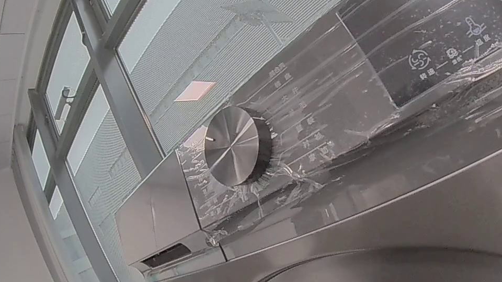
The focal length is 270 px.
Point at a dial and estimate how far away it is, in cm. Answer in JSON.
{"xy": [235, 144], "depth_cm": 20.1}
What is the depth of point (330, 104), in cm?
15.9
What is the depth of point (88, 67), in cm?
166.6
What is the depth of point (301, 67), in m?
0.169
